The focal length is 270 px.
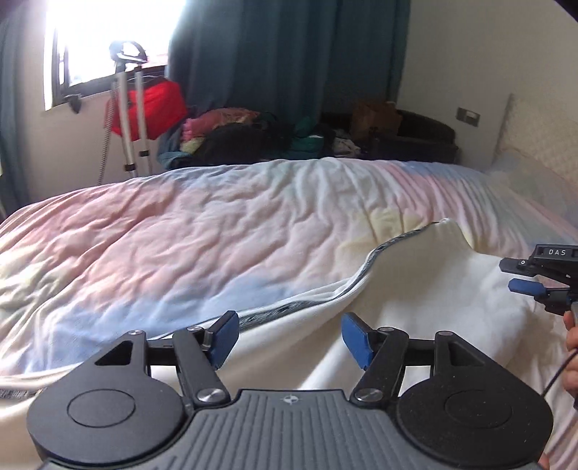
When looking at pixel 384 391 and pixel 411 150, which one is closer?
pixel 384 391

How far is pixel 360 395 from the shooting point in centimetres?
6.0

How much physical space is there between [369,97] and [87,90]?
1.830 m

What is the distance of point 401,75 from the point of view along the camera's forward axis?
153.7 cm

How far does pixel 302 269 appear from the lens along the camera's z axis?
0.345 m

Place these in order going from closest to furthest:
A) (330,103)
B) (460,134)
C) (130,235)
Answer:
(130,235), (460,134), (330,103)

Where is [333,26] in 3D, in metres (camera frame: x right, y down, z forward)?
(0.258, -1.372, 1.193)

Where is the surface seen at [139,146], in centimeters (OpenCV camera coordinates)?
(-69.9, -48.6, 103.0)

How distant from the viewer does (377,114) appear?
4.570 feet

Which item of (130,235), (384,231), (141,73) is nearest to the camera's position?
(130,235)

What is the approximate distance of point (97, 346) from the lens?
0.682ft

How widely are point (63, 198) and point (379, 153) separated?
3.821ft

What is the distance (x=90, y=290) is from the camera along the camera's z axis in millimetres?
268

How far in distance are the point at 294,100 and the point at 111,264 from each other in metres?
1.482

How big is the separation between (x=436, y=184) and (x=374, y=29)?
147.2 cm

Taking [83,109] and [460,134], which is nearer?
[83,109]

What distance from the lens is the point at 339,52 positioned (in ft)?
4.384

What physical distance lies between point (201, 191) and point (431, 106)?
5.477 feet

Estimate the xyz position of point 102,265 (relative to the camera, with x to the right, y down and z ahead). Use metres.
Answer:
(-0.263, 0.020, 0.308)

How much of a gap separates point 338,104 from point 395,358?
1.810m

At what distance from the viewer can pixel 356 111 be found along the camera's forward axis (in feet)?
4.963

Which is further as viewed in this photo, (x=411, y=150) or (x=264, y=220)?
(x=411, y=150)

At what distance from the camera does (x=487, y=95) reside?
1.000m
